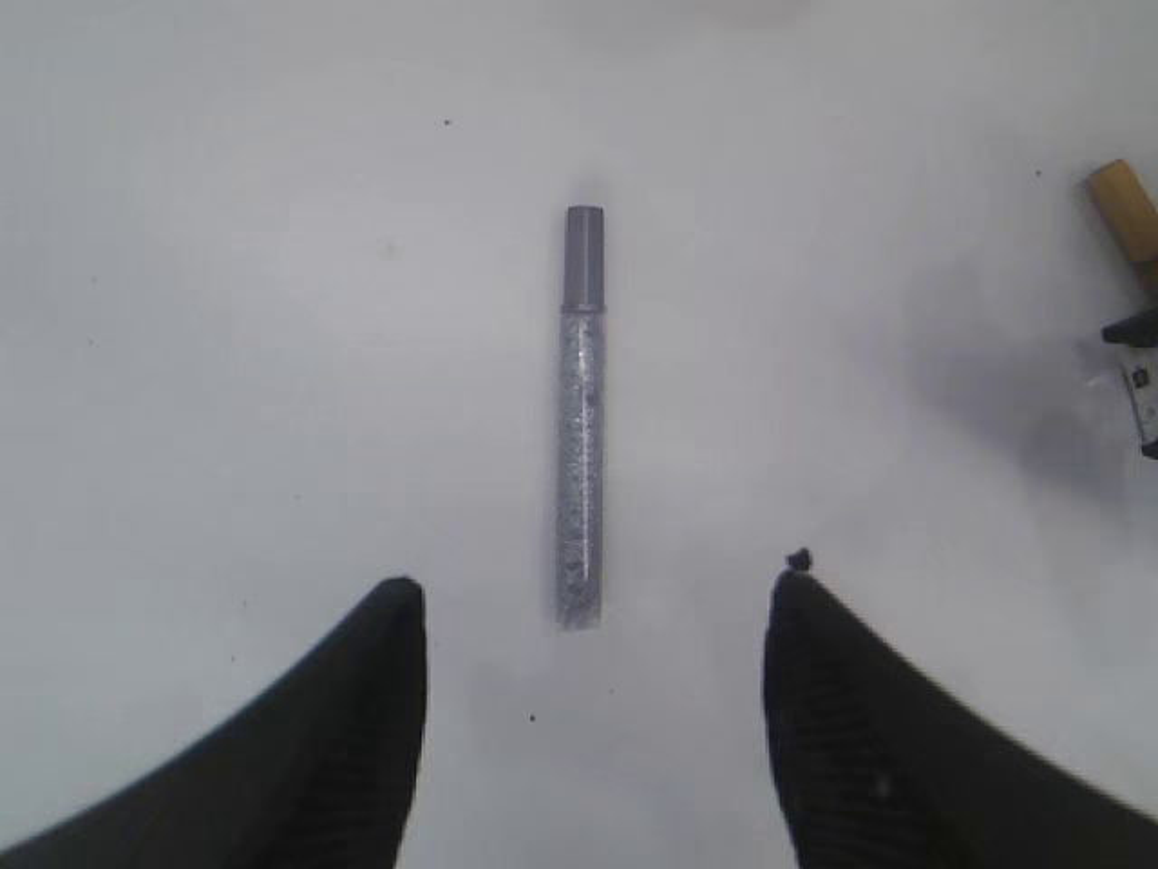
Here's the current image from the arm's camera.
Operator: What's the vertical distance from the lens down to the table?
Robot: 0.278 meters.
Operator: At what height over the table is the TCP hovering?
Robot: 0.160 meters.
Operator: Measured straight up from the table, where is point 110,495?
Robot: 0.000 meters.
